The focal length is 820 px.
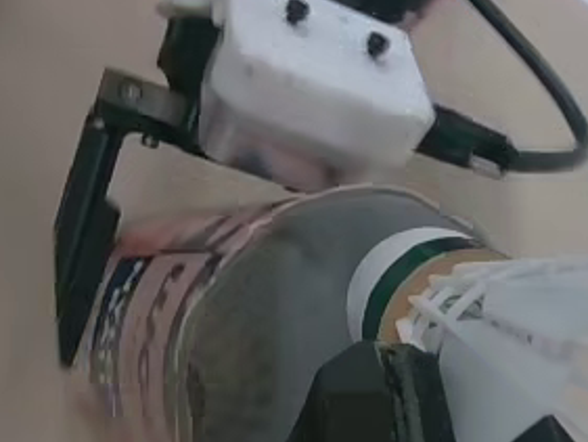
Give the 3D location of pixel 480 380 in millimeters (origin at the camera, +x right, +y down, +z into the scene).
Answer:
(18, 16, 78)

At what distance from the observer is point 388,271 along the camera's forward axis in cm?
11.7

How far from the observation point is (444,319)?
0.289ft

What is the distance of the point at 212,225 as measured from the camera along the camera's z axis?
17.4cm

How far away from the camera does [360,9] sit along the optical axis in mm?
240

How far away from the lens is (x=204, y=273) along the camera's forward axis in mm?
153

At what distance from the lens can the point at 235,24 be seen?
17.2cm

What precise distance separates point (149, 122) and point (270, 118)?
67mm

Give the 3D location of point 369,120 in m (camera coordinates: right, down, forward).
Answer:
(0.016, -0.021, 0.170)

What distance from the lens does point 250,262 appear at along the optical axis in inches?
5.50

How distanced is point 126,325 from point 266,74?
0.229ft

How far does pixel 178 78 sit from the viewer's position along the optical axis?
22.9 centimetres

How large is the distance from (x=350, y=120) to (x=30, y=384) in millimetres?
139

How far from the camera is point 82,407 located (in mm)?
252

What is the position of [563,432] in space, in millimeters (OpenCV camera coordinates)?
(26, 20, 75)
